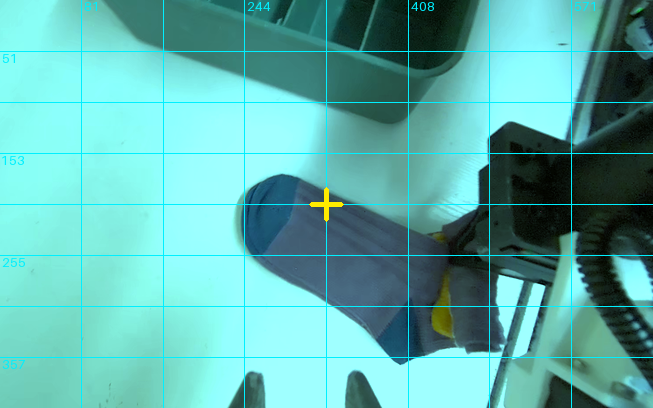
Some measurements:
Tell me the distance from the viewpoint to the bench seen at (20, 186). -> 25.5 cm
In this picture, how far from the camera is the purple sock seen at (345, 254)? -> 24.7 cm
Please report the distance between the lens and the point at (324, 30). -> 29.7 cm
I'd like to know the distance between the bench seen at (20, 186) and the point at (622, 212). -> 42.3 cm
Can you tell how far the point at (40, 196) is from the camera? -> 25.4 cm
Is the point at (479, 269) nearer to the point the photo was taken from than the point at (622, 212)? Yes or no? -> no
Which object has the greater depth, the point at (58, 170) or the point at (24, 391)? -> the point at (58, 170)
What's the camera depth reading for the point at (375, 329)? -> 23.5 cm
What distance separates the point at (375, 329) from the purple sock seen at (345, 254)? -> 6.0 cm
